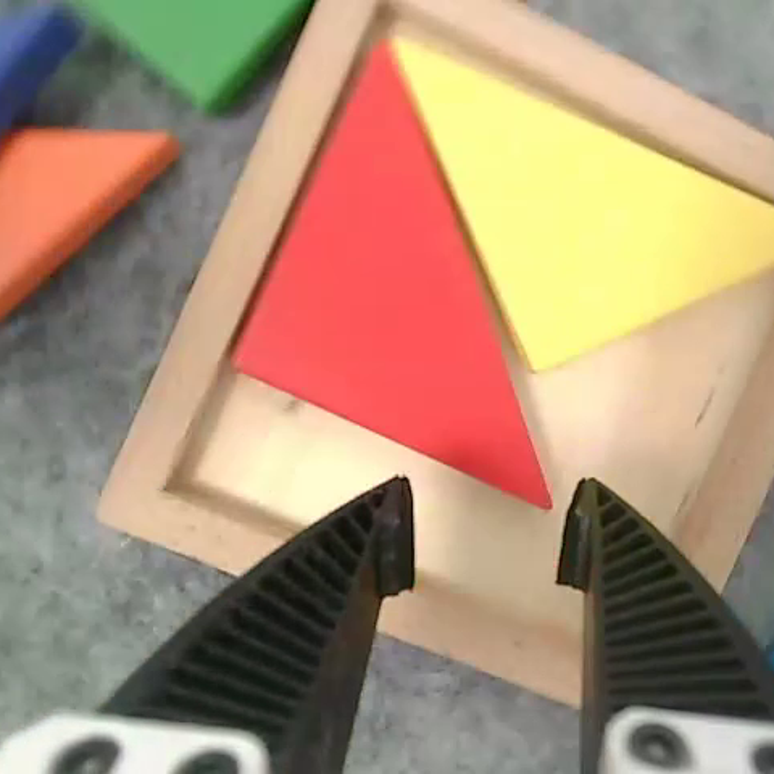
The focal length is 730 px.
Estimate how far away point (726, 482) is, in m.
0.164
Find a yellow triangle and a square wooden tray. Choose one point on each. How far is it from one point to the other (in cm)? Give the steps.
Yellow triangle: at (581, 208), depth ≈ 15.3 cm
Square wooden tray: at (160, 458), depth ≈ 14.4 cm
Offset in the image plane ≈ 9.8 cm
Depth offset = 15.3 - 14.4 = 0.9 cm
Total distance = √(offset in the image plane² + depth offset²) = √(9.8² + 0.9²) = 9.8 cm
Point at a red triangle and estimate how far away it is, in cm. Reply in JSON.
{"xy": [386, 291], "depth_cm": 14.8}
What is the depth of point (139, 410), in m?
0.144
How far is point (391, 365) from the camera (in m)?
0.148
